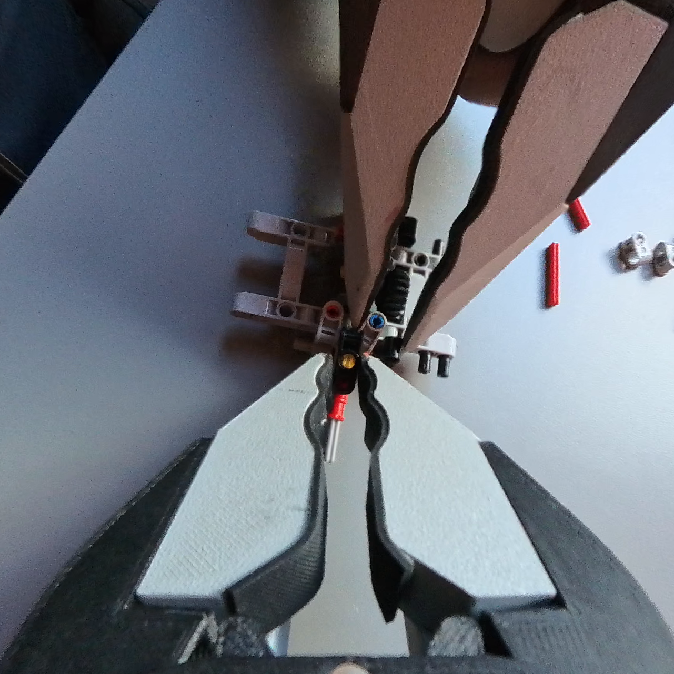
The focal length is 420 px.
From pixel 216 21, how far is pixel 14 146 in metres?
0.11

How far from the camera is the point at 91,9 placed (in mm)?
358

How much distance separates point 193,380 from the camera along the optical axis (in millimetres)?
162

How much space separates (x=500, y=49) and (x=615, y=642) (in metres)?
0.16

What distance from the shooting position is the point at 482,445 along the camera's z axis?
0.298ft

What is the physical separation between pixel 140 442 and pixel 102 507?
0.03 meters

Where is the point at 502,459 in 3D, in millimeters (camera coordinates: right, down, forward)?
(36, 27, 87)

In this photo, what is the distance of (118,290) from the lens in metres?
0.17

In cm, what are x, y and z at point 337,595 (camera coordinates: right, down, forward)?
(0.0, 9.5, 14.2)

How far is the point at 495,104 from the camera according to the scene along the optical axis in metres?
0.17

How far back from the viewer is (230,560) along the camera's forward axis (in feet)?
0.21

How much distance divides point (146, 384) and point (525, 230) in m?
0.14

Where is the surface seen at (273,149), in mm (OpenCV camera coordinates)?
(-28, -79, 203)

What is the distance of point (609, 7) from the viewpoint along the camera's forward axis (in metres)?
0.11

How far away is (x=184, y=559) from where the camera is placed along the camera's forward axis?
65 mm

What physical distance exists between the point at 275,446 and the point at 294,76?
19.1cm

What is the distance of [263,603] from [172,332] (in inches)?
4.94

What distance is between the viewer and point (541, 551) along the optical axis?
6.5 centimetres
